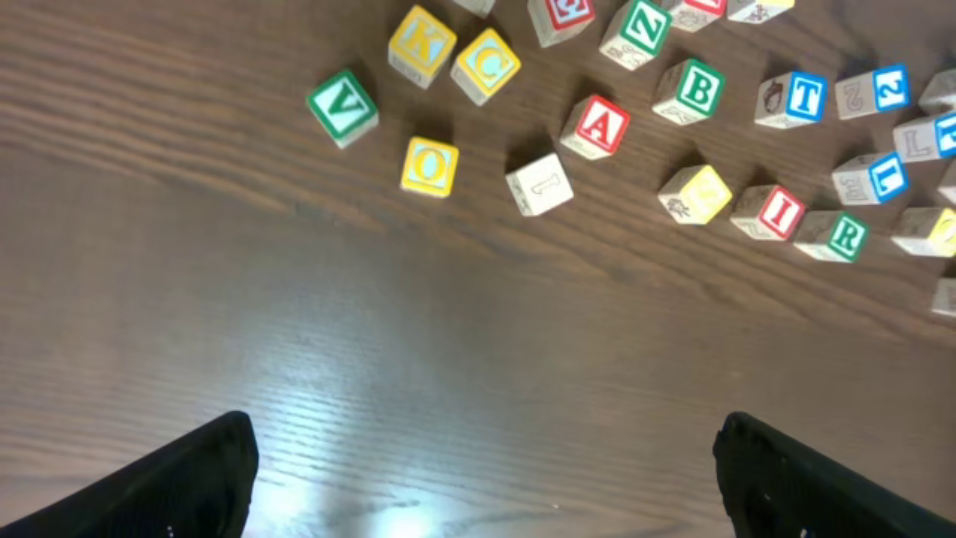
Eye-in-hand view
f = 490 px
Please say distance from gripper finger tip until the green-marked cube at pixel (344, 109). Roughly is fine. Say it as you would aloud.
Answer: Nine inches.
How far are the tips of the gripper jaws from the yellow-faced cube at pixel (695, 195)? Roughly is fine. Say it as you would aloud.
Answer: Eleven inches.
